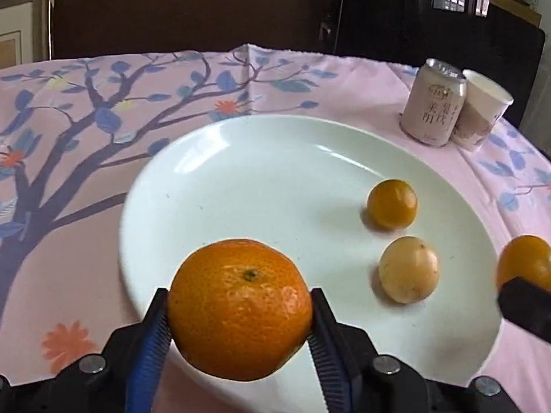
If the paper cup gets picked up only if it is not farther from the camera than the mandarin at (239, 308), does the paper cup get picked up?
no
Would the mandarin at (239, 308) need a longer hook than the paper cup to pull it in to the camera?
no
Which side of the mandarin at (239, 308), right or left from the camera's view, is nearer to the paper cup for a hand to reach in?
right
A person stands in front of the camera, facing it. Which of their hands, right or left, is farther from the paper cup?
right
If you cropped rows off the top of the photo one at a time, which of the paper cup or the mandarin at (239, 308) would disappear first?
the paper cup
